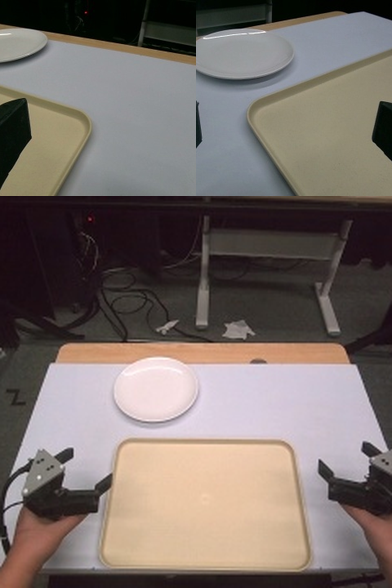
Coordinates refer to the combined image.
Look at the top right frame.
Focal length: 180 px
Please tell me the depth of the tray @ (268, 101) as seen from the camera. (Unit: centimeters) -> Roughly 24.3 cm from the viewpoint.
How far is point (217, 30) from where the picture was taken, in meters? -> The depth is 1.497 m.
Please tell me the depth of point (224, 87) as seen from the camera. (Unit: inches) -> The camera is 10.4 in from point (224, 87).
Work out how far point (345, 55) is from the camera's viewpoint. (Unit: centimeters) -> About 38.9 cm.
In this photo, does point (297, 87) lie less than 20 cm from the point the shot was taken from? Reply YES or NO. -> NO
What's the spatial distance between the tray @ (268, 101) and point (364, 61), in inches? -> 8.2 in
